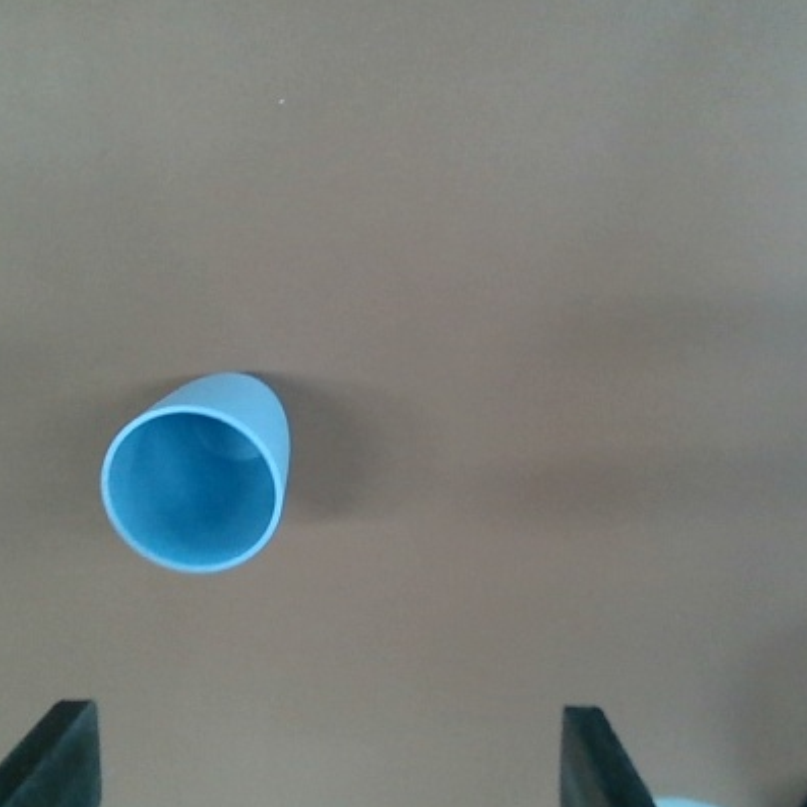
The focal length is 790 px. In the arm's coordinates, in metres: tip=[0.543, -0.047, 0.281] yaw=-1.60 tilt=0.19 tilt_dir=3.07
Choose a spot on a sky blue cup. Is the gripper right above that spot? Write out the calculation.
Sky blue cup: pixel (196, 470)
Spot straight below the gripper: (368, 393)
Offset right in the image ≈ -0.093 m
Offset up in the image ≈ -0.038 m
Image right, in the arm's axes = (cos(yaw), sin(yaw)) = (cos(-1.60), sin(-1.60)) = (-0.029, -1.000)
Image up, in the arm's axes = (-sin(yaw), cos(yaw)) = (1.000, -0.029)
Move = offset right × image right + offset up × image up = -0.093 × (-0.029, -1.000) + (-0.038) × (1.000, -0.029) = (-0.035, 0.094) m
New position = tip + move = (0.543, -0.047) + (-0.035, 0.094) = (0.508, 0.047) m
Distance to move = √((-0.035)² + 0.094²) = 0.100 m
Lined up (within 0.02 m)? 0.100 ≥ 0.02, so no
